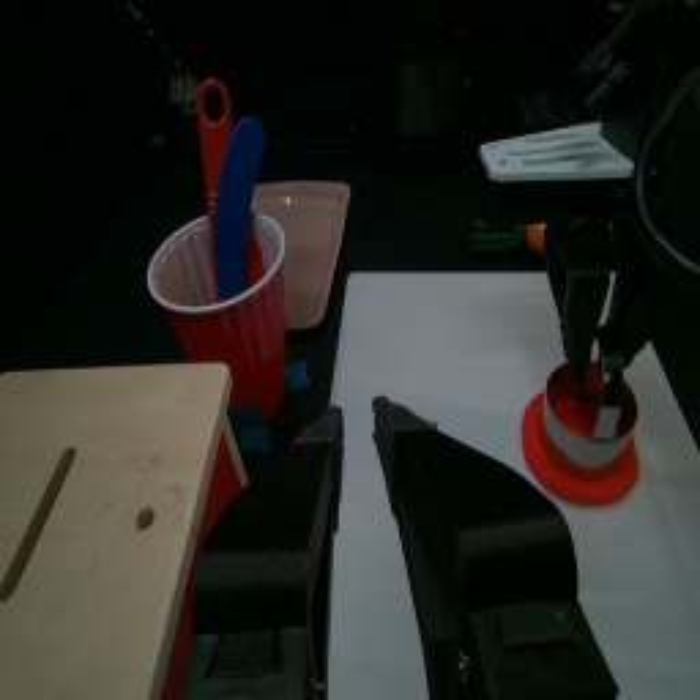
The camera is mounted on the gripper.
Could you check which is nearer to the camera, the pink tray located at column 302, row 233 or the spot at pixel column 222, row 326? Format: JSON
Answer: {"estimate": "spot at pixel column 222, row 326"}
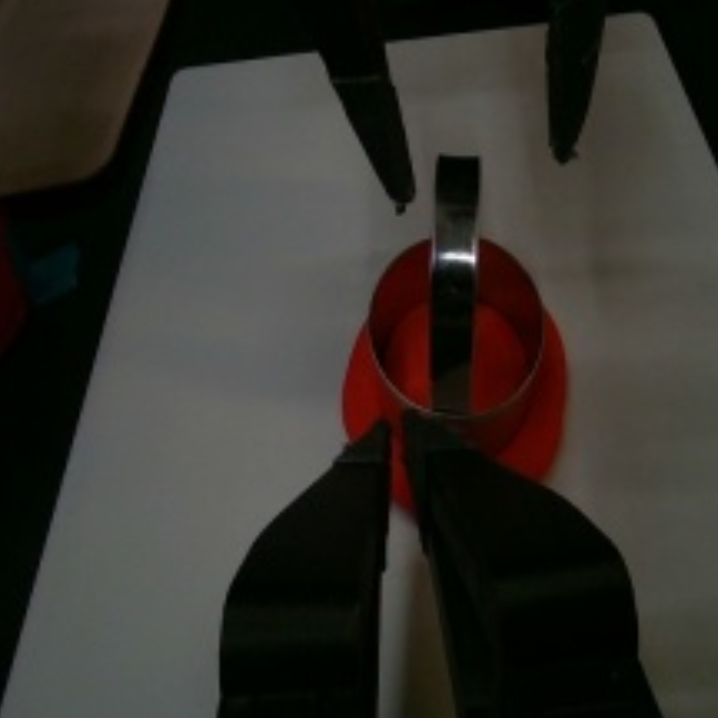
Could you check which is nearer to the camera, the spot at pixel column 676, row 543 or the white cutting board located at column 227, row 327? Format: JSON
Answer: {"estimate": "spot at pixel column 676, row 543"}
